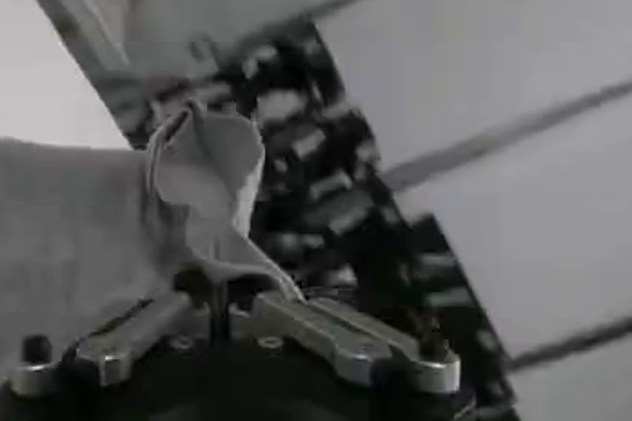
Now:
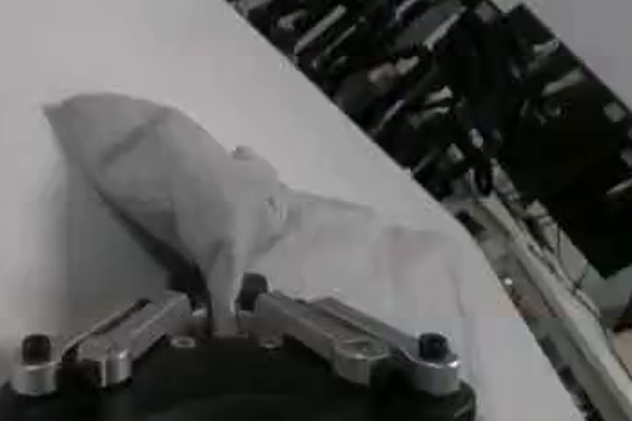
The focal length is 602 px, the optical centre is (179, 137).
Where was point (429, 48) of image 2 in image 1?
[335, 233]
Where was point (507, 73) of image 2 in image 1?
[396, 276]
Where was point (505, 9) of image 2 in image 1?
[417, 215]
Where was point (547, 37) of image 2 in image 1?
[444, 247]
